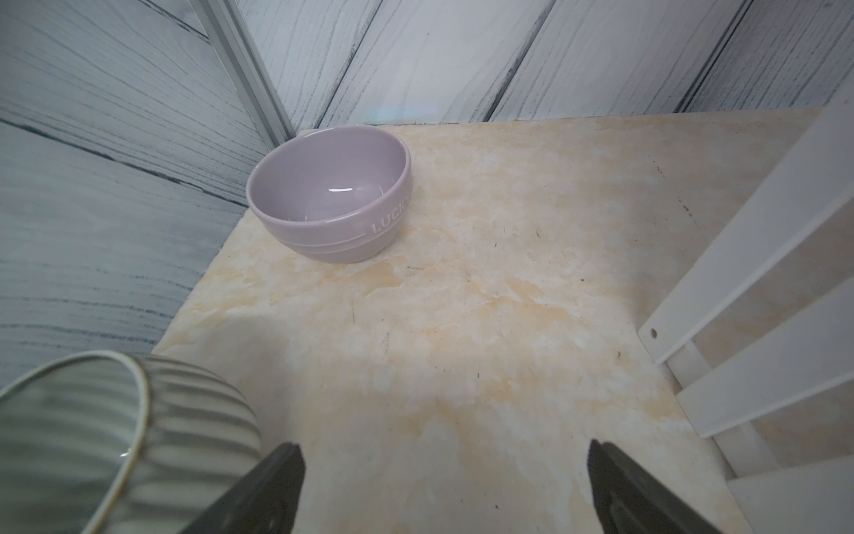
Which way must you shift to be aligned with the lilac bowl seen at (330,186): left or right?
Left, I think.

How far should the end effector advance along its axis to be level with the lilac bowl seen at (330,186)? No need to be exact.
Something like 8 inches.

